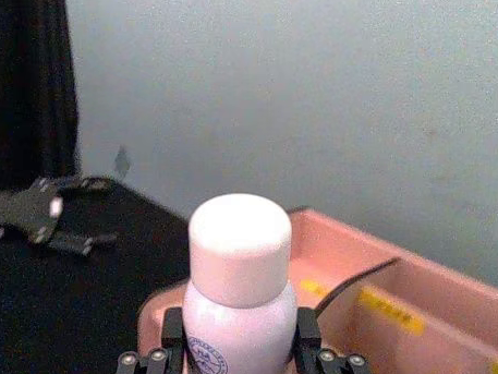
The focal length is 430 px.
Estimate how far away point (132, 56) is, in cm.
79.1
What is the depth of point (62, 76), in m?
1.00
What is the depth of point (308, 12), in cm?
47.6
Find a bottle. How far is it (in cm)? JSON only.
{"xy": [240, 304], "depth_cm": 13.1}
